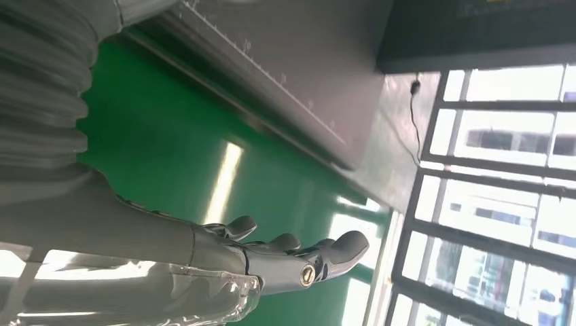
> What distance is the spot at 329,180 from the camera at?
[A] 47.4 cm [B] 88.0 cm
A
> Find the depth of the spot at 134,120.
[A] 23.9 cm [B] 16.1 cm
A
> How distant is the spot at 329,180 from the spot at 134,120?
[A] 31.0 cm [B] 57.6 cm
A
